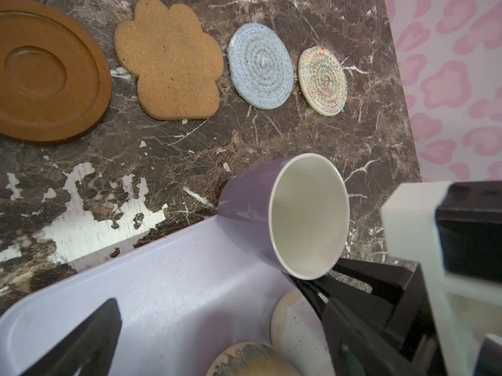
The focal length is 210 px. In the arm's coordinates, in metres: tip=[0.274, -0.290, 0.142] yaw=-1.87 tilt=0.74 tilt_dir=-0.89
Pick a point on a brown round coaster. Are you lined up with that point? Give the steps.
Brown round coaster: at (23, 66)
Going straight down, the gripper lands at: (157, 261)
Gap right in the picture: about -0.112 m
Gap up in the picture: about 0.153 m
Picture right, in the arm's axes = (cos(yaw), sin(yaw)) = (cos(-1.87), sin(-1.87)) = (-0.295, -0.956)
Picture up, in the arm's axes = (-sin(yaw), cos(yaw)) = (0.956, -0.295)
Move = gap right * picture right + gap up * picture up = -0.112 * (-0.295, -0.956) + 0.153 * (0.956, -0.295) = (0.179, 0.062) m
Target = tip + move = (0.274, -0.290) + (0.179, 0.062) = (0.453, -0.228) m
Distance to move = sqrt(0.179^2 + 0.062^2) = 0.189 m
Lined up (within 0.02 m)? 0.189 >= 0.02, so no
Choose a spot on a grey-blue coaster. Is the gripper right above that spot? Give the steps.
Grey-blue coaster: at (258, 56)
Going straight down, the gripper lands at: (157, 261)
Gap right in the picture: about 0.119 m
Gap up in the picture: about 0.235 m
Picture right, in the arm's axes = (cos(yaw), sin(yaw)) = (cos(-1.87), sin(-1.87)) = (-0.295, -0.956)
Picture up, in the arm's axes = (-sin(yaw), cos(yaw)) = (0.956, -0.295)
Move = gap right * picture right + gap up * picture up = 0.119 * (-0.295, -0.956) + 0.235 * (0.956, -0.295) = (0.190, -0.183) m
Target = tip + move = (0.274, -0.290) + (0.190, -0.183) = (0.464, -0.473) m
Distance to move = sqrt(0.190^2 + (-0.183)^2) = 0.264 m
Lined up (within 0.02 m)? 0.264 >= 0.02, so no
